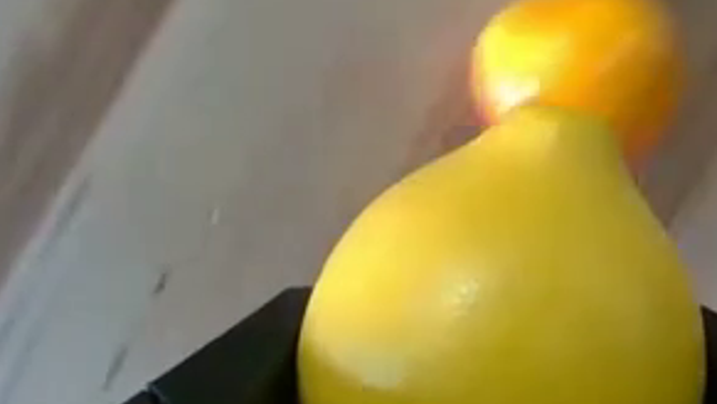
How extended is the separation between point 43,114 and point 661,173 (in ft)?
0.361

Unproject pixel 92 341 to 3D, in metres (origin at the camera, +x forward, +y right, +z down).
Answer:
(0.144, -0.047, 0.025)

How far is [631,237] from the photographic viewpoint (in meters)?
0.080

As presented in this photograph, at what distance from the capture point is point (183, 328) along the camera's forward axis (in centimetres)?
14.5

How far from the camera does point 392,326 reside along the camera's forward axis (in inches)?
3.08

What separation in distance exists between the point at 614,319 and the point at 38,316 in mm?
106

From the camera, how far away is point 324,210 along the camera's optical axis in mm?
143

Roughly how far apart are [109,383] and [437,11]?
88mm

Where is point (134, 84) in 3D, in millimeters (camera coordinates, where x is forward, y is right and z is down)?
(139, -38, -20)

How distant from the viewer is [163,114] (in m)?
0.139

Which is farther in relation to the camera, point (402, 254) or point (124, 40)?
point (124, 40)

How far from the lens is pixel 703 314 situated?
0.297 feet

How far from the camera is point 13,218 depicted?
5.55 inches

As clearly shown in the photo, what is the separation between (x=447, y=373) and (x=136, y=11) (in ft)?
0.298

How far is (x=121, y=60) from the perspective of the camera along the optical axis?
5.43 inches

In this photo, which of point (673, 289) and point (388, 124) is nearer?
point (673, 289)

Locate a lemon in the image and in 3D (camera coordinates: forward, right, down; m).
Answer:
[498,363], at (0.074, 0.013, 0.015)

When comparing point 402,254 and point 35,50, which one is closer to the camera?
point 402,254
